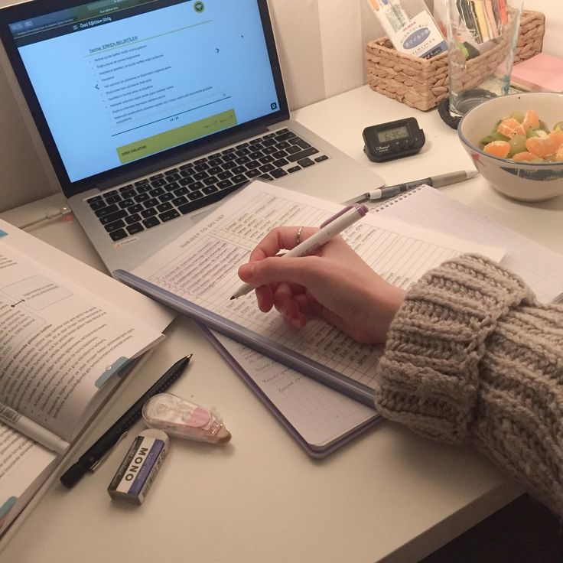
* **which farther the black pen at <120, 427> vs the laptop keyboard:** the laptop keyboard
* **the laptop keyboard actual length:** 24 cm
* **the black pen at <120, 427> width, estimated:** 1 cm
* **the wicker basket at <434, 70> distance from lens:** 103 cm
